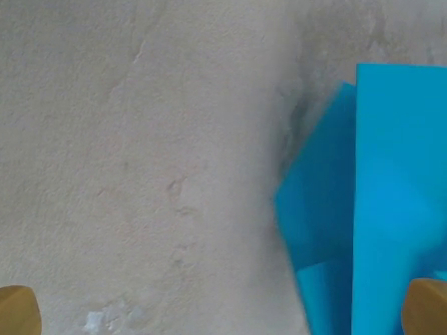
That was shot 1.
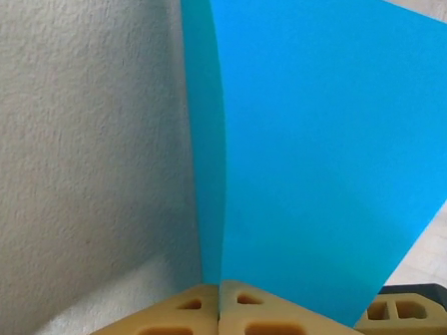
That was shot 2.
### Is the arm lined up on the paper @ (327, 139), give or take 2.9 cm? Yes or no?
no

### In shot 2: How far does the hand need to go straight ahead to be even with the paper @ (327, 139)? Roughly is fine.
approx. 2 cm

